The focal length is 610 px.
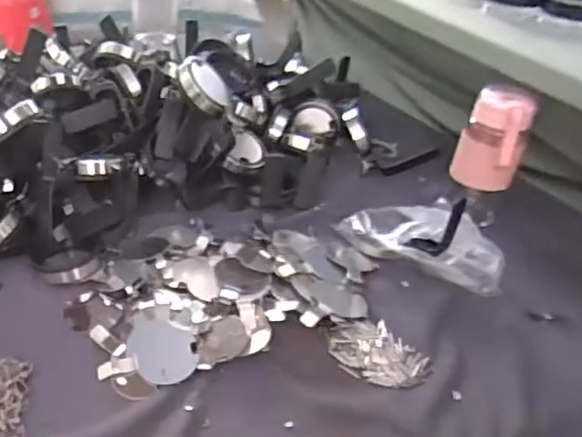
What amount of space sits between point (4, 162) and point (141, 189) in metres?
0.17

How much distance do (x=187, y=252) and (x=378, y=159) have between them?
301 mm

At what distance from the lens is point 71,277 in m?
0.58

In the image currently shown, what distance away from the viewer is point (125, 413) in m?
0.46

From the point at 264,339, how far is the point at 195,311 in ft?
0.23

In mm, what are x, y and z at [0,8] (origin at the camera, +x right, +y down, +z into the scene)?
(-1044, -747, 2130)

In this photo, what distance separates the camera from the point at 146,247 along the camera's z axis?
0.65m

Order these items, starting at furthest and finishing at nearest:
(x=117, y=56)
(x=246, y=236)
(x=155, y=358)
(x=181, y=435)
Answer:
(x=117, y=56) → (x=246, y=236) → (x=155, y=358) → (x=181, y=435)

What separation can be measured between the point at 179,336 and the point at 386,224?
0.28 metres

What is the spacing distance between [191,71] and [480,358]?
0.41 meters

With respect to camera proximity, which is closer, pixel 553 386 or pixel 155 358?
pixel 155 358

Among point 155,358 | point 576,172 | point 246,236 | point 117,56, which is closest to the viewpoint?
point 155,358

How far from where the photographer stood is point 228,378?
494 mm

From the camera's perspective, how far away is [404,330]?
1.928ft

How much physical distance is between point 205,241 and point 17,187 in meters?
0.20

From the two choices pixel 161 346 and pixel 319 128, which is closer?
pixel 161 346

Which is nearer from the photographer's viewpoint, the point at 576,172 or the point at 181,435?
the point at 181,435

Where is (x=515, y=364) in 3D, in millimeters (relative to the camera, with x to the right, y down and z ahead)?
(193, 132, 564)

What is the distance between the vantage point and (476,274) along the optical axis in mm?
653

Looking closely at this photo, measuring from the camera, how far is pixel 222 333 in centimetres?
52.4

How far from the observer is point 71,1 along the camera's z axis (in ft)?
8.07

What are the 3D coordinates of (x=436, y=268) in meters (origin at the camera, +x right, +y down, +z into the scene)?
(0.142, 0.054, 0.647)

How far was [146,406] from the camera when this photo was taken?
1.535 feet
